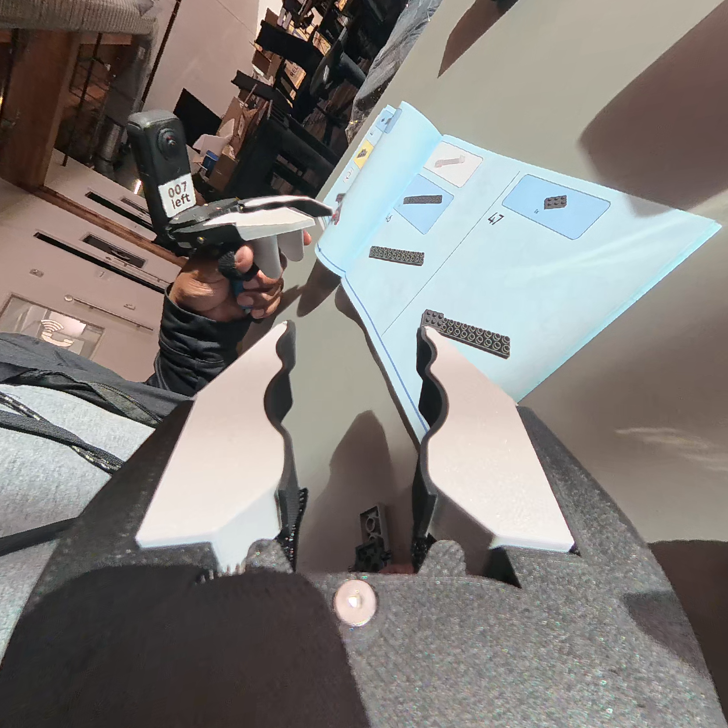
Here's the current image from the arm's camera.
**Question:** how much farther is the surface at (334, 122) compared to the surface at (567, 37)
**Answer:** about 3420 millimeters

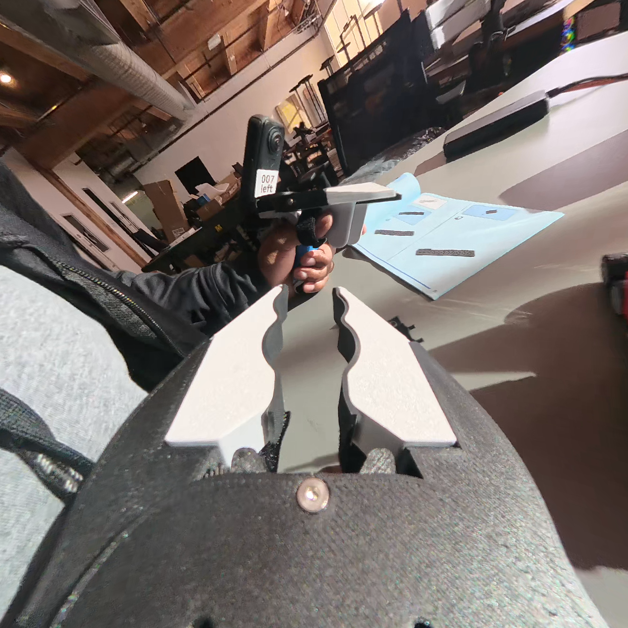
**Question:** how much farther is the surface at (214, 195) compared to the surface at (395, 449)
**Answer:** about 2329 millimeters

